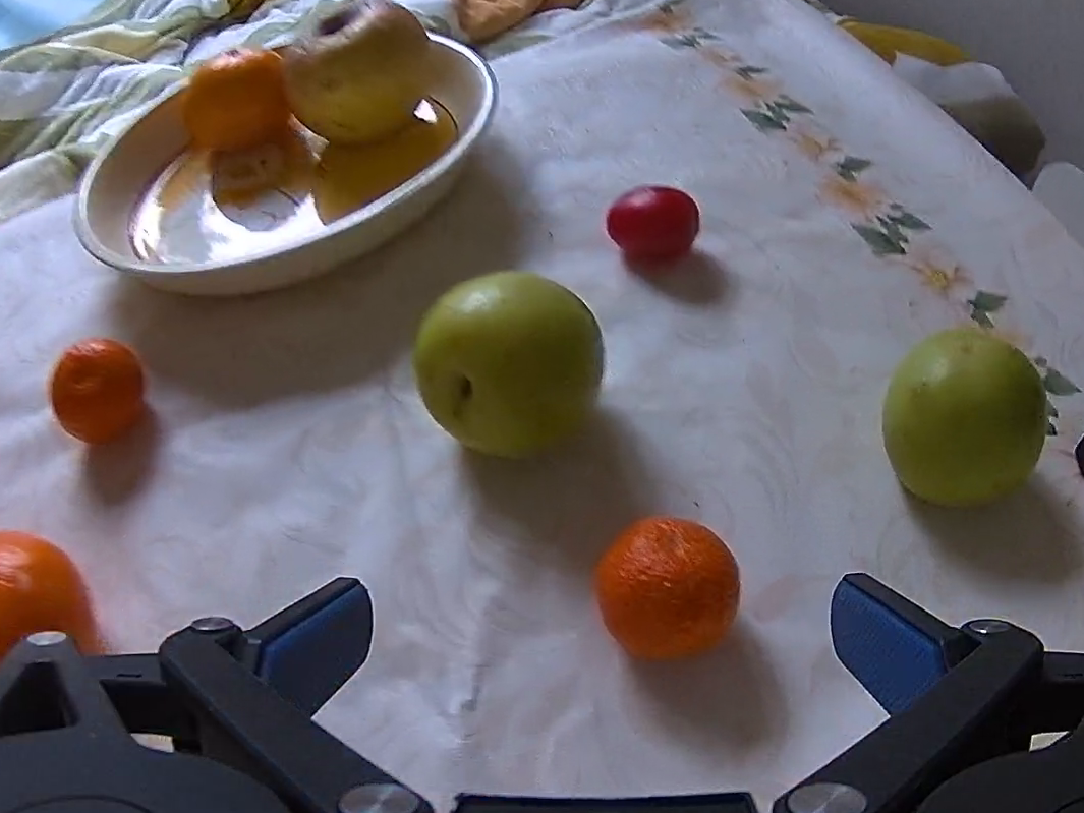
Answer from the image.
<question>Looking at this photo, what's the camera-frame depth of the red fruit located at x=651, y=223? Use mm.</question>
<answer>The red fruit located at x=651, y=223 sits about 270 millimeters away.</answer>
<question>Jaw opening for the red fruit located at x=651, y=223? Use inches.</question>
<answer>1.3 inches</answer>
